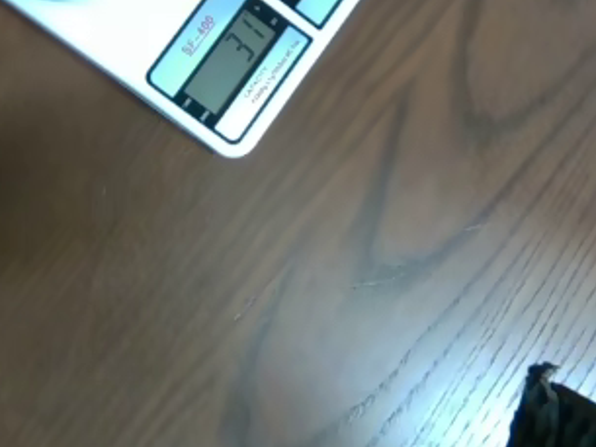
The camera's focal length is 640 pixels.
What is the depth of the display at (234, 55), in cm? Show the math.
True span ≈ 5.1 cm
Edges: (200, 102), (261, 21)
Span in pixels = √((261 - 200)² + (102 - 21)²) = 101 px
Distance from the camera = focal length · true span / span in pixels = 640 · 5.1 / 101 = 32.3 cm
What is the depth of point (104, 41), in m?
0.306
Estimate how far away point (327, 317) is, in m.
0.315
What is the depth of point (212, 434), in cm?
30.6
